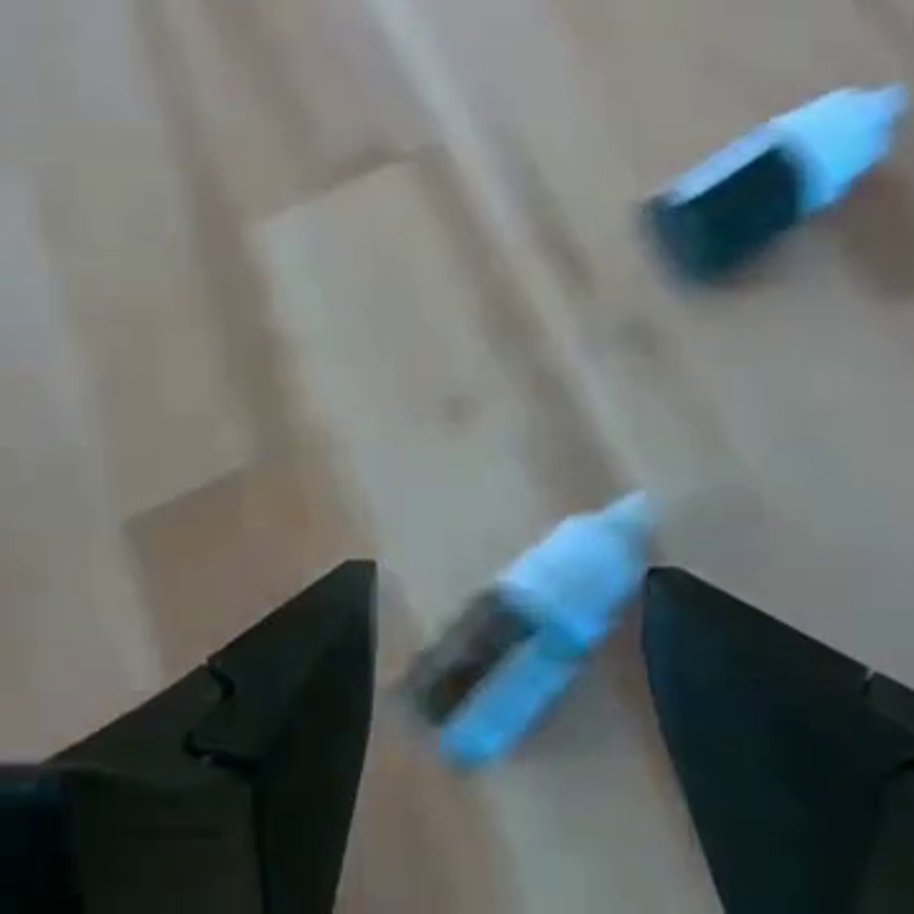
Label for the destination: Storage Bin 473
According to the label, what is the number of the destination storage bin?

473

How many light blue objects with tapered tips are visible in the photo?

Two

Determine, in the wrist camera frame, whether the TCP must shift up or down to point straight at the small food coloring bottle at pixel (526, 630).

down

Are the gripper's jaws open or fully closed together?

Open

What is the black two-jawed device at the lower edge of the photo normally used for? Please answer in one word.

Gripping

